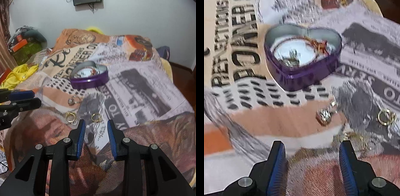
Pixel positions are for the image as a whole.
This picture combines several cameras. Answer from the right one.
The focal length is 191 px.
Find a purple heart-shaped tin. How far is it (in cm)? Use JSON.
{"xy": [303, 77], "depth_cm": 20.9}
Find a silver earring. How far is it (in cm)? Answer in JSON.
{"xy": [325, 114], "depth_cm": 19.4}
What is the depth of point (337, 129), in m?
0.191
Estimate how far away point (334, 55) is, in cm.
22.1
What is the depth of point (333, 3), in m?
0.412
